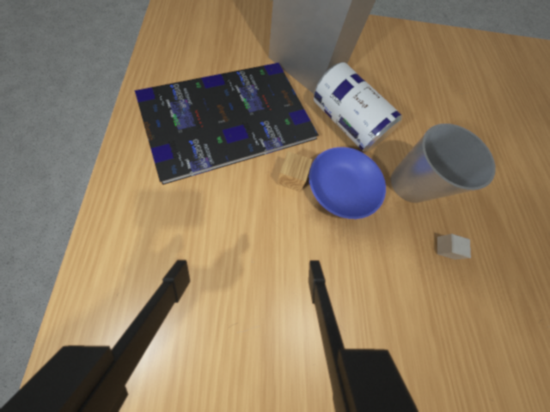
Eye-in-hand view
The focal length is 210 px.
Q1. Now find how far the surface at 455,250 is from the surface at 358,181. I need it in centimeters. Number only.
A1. 14.6

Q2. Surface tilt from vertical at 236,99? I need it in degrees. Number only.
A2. 90

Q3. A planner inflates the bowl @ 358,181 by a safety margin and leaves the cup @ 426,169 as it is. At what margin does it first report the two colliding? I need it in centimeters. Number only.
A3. 2.3

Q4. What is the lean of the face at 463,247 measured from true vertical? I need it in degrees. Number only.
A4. 90

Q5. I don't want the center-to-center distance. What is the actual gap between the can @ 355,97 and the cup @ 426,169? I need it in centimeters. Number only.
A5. 3.5

